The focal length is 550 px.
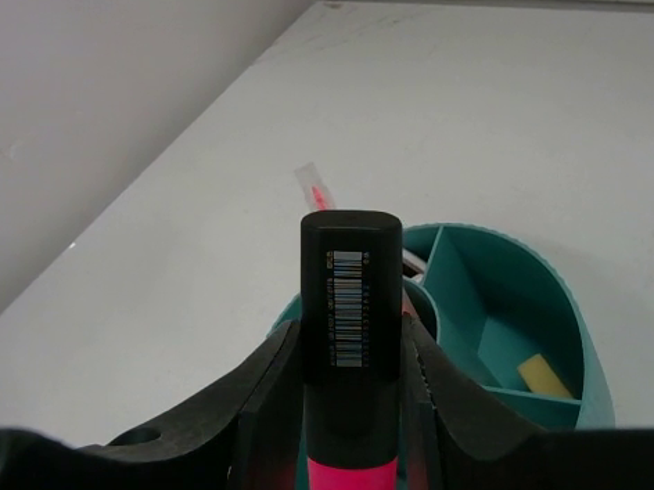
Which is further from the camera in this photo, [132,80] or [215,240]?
[132,80]

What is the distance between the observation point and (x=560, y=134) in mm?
367

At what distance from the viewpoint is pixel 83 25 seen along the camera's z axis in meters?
0.66

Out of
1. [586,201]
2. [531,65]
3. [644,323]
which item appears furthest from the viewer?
[531,65]

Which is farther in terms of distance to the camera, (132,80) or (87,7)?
(132,80)

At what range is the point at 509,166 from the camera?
1.230ft

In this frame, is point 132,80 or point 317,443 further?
point 132,80

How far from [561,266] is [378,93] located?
283 mm

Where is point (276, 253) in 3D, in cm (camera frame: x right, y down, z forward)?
(-4.1, 0.8, 45.5)

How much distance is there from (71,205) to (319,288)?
67.1cm

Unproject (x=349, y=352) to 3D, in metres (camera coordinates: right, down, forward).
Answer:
(0.006, 0.026, 0.131)

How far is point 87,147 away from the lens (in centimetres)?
70.4

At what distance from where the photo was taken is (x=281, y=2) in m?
0.77

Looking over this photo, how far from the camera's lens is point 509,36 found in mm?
470

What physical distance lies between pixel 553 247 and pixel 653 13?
0.22 metres

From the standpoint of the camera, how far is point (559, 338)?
233 mm

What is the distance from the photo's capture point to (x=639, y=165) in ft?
1.04

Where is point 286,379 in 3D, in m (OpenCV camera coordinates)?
(-0.008, 0.026, 0.105)

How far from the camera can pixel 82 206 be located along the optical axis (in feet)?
2.37

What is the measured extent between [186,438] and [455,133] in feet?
1.28

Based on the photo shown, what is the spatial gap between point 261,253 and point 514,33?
11.45 inches

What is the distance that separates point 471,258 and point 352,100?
331 mm

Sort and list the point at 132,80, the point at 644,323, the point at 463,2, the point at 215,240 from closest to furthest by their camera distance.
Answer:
1. the point at 644,323
2. the point at 215,240
3. the point at 463,2
4. the point at 132,80
